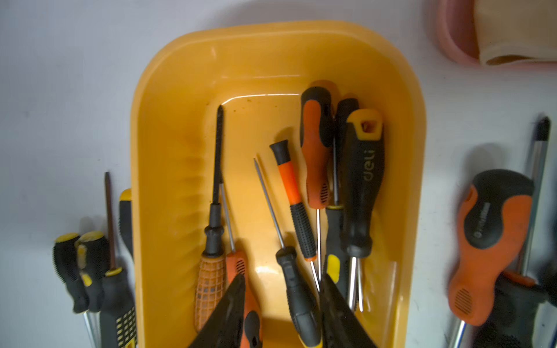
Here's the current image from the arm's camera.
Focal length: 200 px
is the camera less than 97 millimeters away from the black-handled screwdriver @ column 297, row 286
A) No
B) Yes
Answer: A
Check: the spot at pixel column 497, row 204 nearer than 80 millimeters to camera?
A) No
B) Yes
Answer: A
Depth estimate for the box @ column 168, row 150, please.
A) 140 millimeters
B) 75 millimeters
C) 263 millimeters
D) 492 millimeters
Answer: A
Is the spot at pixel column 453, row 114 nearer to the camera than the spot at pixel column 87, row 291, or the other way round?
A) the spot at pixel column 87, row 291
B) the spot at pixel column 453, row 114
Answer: B
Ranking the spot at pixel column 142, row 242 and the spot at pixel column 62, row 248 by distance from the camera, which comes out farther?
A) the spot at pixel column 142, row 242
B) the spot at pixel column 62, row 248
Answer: B
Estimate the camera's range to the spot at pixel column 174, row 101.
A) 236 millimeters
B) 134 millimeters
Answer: B
